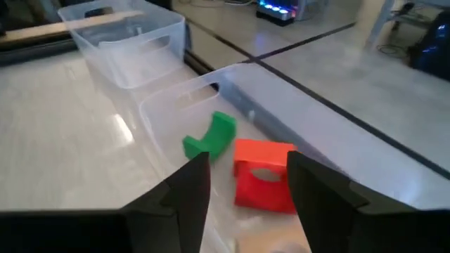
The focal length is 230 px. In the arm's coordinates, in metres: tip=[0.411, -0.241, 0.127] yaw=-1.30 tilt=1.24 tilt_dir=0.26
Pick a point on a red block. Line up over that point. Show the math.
Red block: pixel (261, 184)
Where the gripper would land: (237, 245)
Gap right in the image: about 0.024 m
Gap up in the image: about 0.053 m
Image right, in the arm's axes = (cos(yaw), sin(yaw)) = (cos(-1.30), sin(-1.30)) = (0.267, -0.964)
Image up, in the arm's axes = (-sin(yaw), cos(yaw)) = (0.964, 0.267)
Move = gap right * image right + gap up * image up = 0.024 * (0.267, -0.964) + 0.053 * (0.964, 0.267) = (0.057, -0.009) m
Target = tip + move = (0.411, -0.241) + (0.057, -0.009) = (0.468, -0.250) m
Length of the move = sqrt(0.057^2 + (-0.009)^2) = 0.058 m
Lined up to begin with (within 0.02 m)? 0.058 >= 0.02, so no
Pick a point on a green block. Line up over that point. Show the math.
Green block: pixel (211, 137)
Where the gripper would land: (237, 245)
Gap right in the image: about -0.025 m
Gap up in the image: about 0.119 m
Image right, in the arm's axes = (cos(yaw), sin(yaw)) = (cos(-1.30), sin(-1.30)) = (0.267, -0.964)
Image up, in the arm's axes = (-sin(yaw), cos(yaw)) = (0.964, 0.267)
Move = gap right * image right + gap up * image up = -0.025 * (0.267, -0.964) + 0.119 * (0.964, 0.267) = (0.108, 0.056) m
Target = tip + move = (0.411, -0.241) + (0.108, 0.056) = (0.519, -0.185) m
Length of the move = sqrt(0.108^2 + 0.056^2) = 0.122 m
Lined up to begin with (within 0.02 m)? 0.122 >= 0.02, so no
